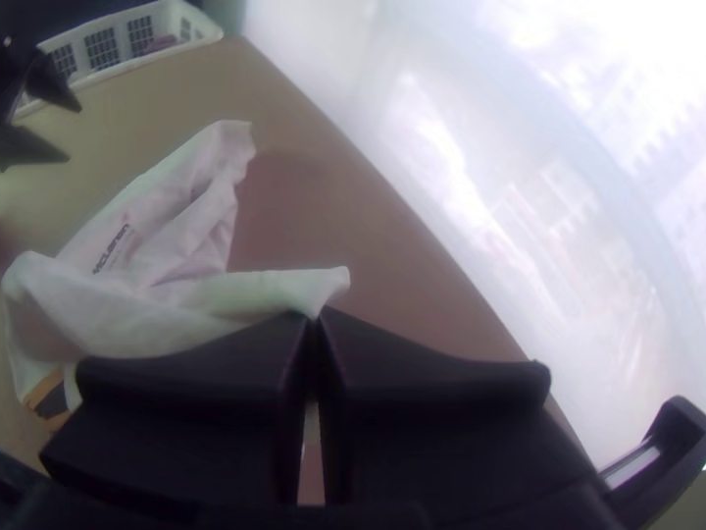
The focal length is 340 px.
The point at (571, 111) lies at roughly 401 mm from the camera.
The range from the camera to the point at (88, 193) is 372 mm.
Taking depth into account, the point at (428, 313) and the point at (325, 248) are 163 mm apart.
The point at (571, 111) and the point at (182, 98) sit about 660 mm from each other.
distance from the point at (88, 193) to the point at (416, 237) is roughly 495 mm
The photo places the point at (416, 237) at a depth of 495 mm.
